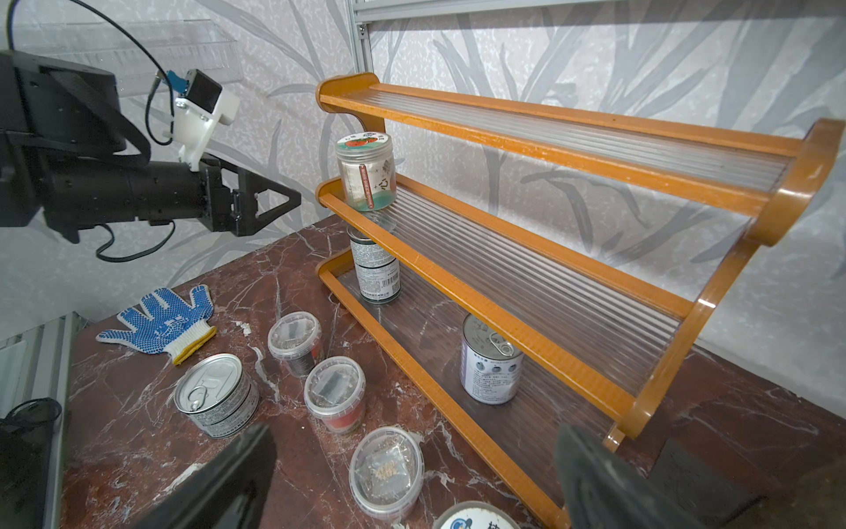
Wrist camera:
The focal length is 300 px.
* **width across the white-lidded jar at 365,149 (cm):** 8.0
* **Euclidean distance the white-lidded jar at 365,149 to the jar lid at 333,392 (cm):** 29.4
